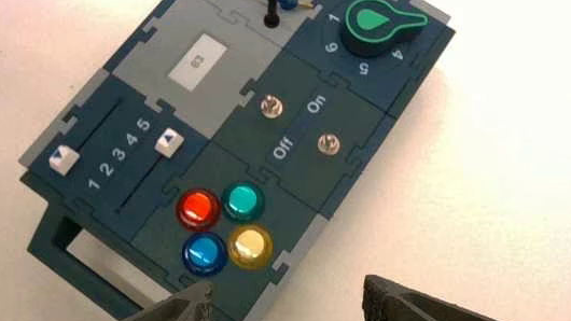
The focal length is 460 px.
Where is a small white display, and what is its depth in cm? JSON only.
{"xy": [206, 52], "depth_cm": 36.7}
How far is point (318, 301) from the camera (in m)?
0.41
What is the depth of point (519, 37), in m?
0.47
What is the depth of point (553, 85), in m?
0.46
